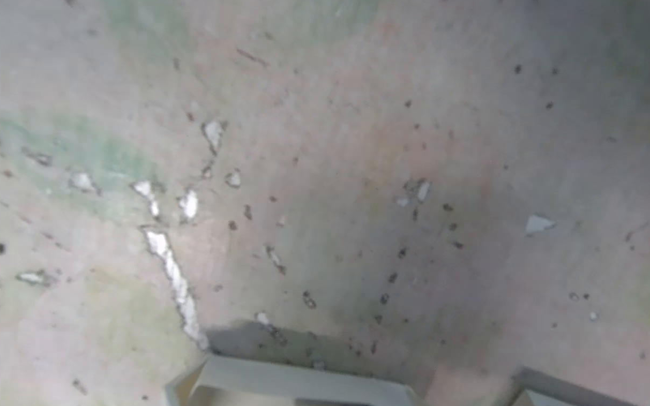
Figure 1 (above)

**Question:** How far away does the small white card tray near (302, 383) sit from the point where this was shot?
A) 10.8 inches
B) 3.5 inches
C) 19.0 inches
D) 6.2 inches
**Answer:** B)

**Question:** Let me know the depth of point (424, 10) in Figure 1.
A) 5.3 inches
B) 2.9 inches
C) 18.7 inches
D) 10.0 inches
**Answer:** B)

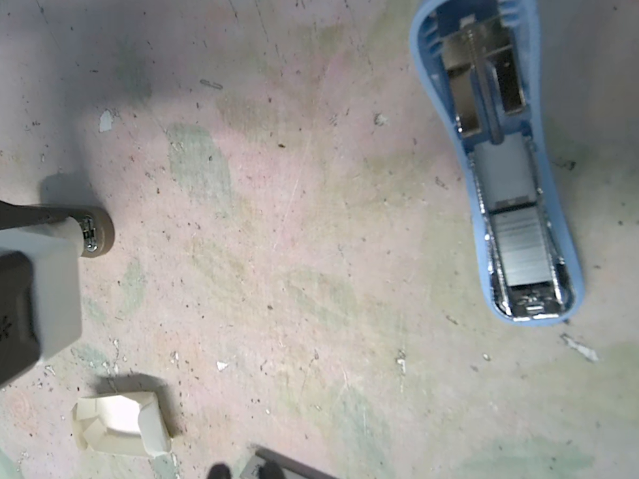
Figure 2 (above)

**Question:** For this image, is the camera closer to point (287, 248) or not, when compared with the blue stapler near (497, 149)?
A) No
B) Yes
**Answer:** A)

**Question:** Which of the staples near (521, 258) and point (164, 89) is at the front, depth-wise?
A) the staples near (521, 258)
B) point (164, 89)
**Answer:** A)

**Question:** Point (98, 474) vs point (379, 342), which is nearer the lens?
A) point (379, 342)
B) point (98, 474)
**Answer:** A)

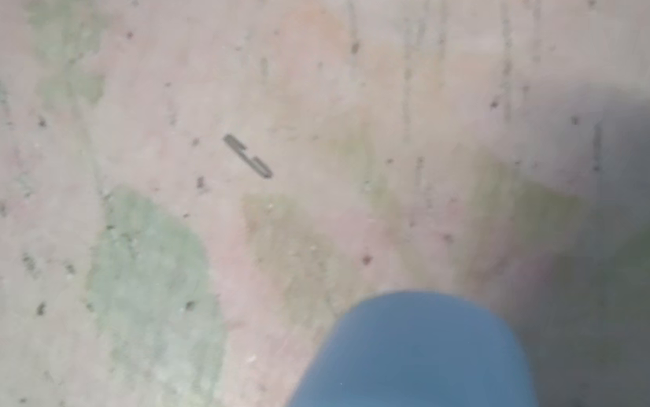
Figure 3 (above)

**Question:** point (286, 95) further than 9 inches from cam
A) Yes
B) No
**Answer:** B)

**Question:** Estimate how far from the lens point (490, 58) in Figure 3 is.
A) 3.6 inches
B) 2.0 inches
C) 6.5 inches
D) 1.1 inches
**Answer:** A)

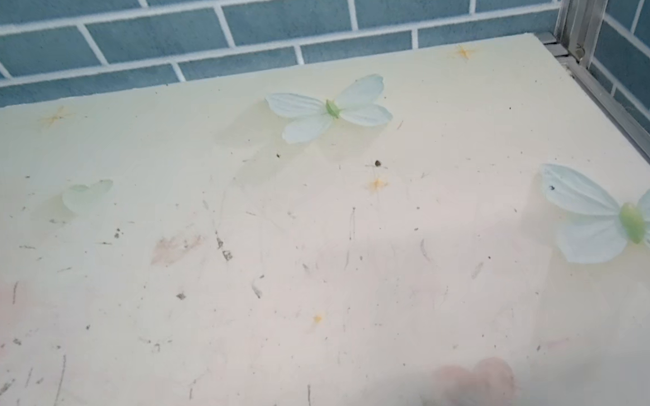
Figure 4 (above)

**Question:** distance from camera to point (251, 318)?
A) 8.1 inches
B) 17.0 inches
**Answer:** A)

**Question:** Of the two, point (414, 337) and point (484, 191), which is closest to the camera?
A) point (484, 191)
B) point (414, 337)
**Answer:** B)

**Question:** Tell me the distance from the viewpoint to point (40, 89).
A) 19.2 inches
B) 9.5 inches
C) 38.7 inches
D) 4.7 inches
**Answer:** A)

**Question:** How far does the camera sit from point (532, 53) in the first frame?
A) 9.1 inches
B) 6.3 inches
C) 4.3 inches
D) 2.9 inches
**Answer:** D)

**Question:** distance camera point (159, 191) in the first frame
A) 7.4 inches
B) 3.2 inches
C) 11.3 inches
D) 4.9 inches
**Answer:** B)

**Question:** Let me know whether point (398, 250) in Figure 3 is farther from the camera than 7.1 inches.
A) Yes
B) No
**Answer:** B)

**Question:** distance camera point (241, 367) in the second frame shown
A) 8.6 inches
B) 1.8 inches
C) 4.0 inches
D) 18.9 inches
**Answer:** A)

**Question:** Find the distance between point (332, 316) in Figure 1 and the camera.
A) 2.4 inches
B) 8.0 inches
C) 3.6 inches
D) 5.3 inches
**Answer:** C)

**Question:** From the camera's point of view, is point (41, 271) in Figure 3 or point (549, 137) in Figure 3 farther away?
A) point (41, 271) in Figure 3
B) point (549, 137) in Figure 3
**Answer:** A)

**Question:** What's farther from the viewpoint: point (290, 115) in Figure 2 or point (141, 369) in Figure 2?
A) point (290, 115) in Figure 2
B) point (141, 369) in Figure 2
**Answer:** B)

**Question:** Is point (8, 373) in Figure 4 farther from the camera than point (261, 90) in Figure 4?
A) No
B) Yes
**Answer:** A)

